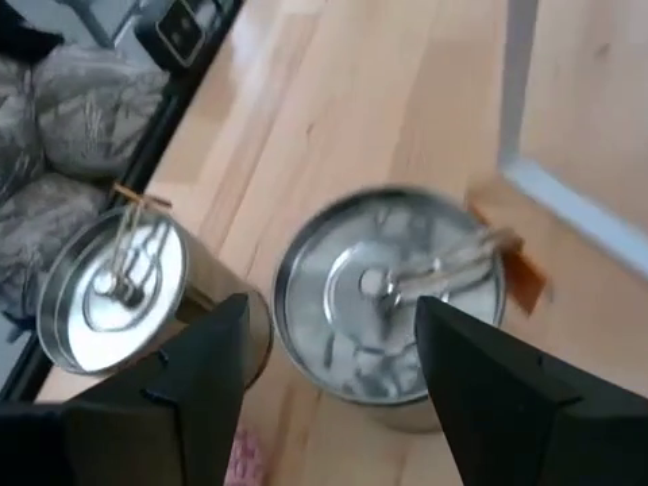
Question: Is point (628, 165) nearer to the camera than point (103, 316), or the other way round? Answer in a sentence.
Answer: Of the two, point (103, 316) and point (628, 165), the one nearest the camera is point (103, 316).

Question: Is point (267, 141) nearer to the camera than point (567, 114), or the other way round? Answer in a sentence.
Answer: Of the two, point (567, 114) and point (267, 141), the one nearest the camera is point (567, 114).

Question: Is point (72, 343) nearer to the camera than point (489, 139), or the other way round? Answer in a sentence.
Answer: Of the two, point (489, 139) and point (72, 343), the one nearest the camera is point (72, 343).

